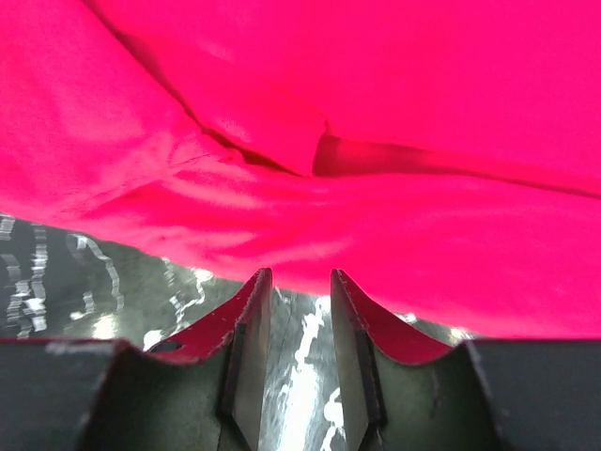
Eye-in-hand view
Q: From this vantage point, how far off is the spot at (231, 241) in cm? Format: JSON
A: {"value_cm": 19.1}
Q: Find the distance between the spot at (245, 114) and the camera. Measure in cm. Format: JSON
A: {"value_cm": 17.0}
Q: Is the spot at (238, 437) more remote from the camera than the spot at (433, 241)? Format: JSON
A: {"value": false}
